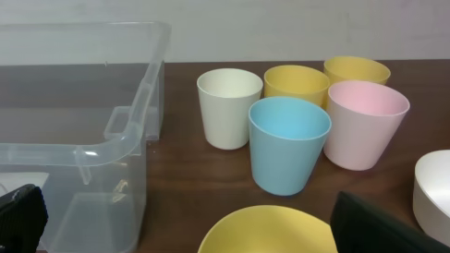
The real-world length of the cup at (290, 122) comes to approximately 99 mm.
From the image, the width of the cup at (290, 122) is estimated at 64 mm.
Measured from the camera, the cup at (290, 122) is 321 mm away.
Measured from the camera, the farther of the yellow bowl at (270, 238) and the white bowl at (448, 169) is the white bowl.
